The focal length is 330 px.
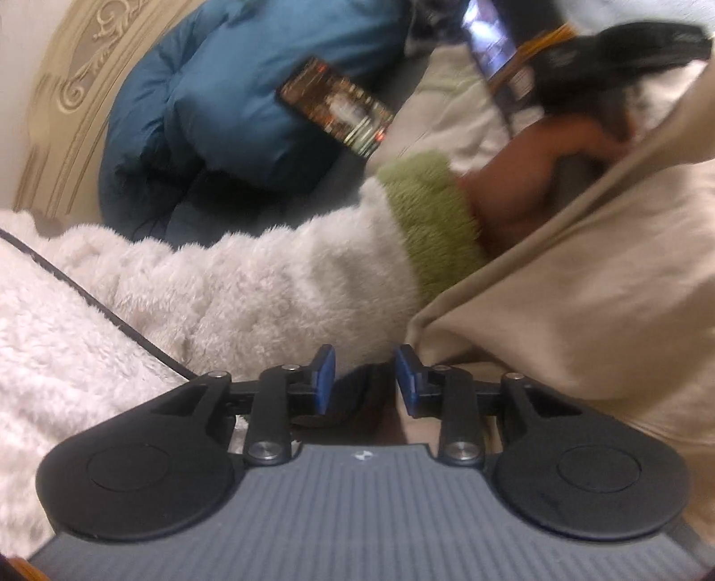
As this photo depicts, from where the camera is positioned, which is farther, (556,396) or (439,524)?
(556,396)

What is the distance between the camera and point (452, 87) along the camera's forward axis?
0.27m

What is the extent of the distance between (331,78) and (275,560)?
426 millimetres

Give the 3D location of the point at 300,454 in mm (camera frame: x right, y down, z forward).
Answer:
(-13, 31, 61)

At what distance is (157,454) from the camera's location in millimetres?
53

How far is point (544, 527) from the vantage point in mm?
39

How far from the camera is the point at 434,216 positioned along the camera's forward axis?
187 millimetres

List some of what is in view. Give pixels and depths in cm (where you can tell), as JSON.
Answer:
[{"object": "headboard", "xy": [67, 90]}, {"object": "green cuff", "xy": [428, 214], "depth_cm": 18.7}, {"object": "white fluffy sleeve", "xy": [250, 291]}]

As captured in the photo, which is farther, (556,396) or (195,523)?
(556,396)

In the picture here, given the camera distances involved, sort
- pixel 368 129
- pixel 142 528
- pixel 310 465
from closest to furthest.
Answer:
pixel 142 528 → pixel 310 465 → pixel 368 129

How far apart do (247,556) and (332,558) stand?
13mm

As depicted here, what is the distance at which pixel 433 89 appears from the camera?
281 mm

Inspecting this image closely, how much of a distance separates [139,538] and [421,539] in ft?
0.15

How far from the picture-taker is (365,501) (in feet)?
0.16

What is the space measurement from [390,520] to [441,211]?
0.563 ft

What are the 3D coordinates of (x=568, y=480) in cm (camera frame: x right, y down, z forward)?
(3.8, 3.4, 4.7)

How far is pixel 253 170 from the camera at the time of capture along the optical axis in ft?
1.34

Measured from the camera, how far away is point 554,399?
7.8 centimetres
